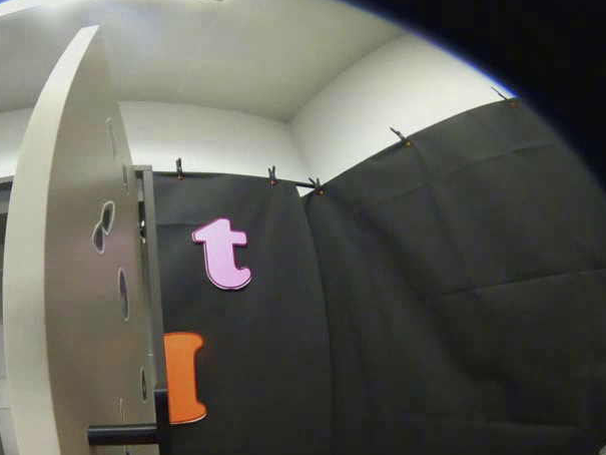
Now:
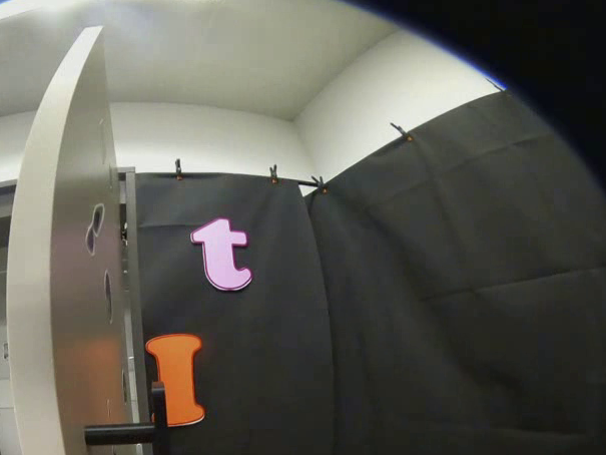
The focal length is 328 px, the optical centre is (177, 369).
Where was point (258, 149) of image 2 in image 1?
[254, 150]
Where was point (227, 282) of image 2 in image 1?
[228, 281]
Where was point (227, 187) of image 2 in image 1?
[227, 188]
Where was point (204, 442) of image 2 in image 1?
[206, 440]
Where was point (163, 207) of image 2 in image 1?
[165, 207]
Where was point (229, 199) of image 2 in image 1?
[229, 199]
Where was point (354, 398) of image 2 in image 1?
[351, 395]
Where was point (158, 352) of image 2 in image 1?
[161, 350]
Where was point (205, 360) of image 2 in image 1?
[207, 358]
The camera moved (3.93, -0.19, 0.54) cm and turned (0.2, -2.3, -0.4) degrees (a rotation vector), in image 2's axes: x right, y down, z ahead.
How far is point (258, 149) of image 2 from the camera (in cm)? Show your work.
In image 1: (254, 150)
Lens distortion: too large to triangulate
Estimated depth ≈ 101.2 cm
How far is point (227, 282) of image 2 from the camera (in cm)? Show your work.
In image 1: (228, 281)
Lens distortion: too large to triangulate
Estimated depth ≈ 83.5 cm
